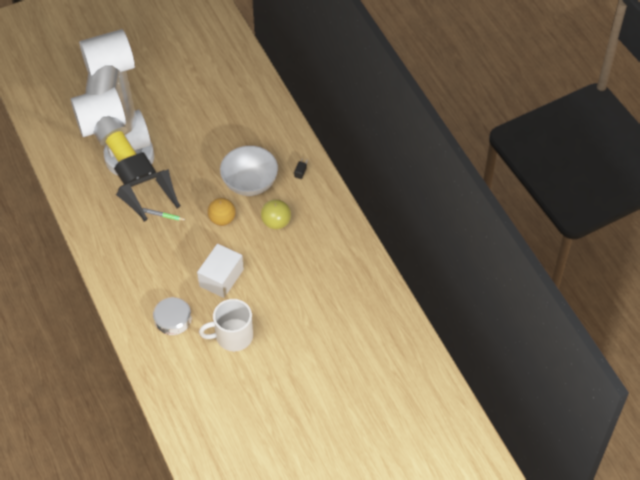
| 3D dist the bowl at (248, 170) to the spot at (190, 313) | 1.4 ft |
| distance the mug at (231, 325) to the box at (220, 270) | 0.4 ft |
| distance camera to the box at (220, 270) | 10.0 ft |
| depth at the mug at (231, 325) | 10.0 ft |
| the can at (172, 316) depth value | 9.9 ft |
| spatial distance the spot at (266, 342) to the can at (172, 316) | 0.7 ft |
| the spot at (221, 225) ↔ the spot at (86, 305) distance | 3.6 ft |
